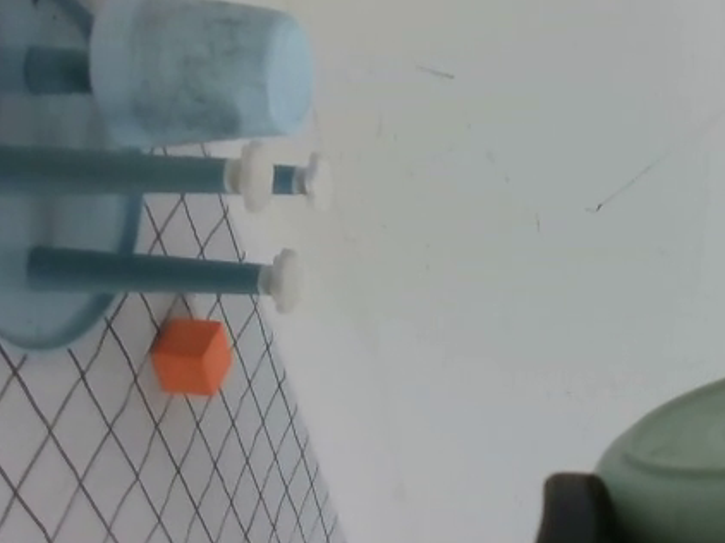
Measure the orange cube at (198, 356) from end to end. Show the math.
True size ~ 5.4 cm
Edges: (151, 354), (230, 359)
Apparent size = sqrt((230 - 151)**2 + (359 - 354)**2) = 79 px
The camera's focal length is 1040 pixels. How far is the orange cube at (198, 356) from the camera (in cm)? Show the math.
Depth = focal length * true size / apparent size = 1040 * 5.4 / 79 = 71.1 cm
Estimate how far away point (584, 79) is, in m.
0.657
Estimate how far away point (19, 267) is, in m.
0.539
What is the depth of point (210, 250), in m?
0.756
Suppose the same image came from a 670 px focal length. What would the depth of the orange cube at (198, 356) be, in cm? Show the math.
Depth = focal length * true size / apparent size = 670 * 5.4 / 79 = 45.8 cm
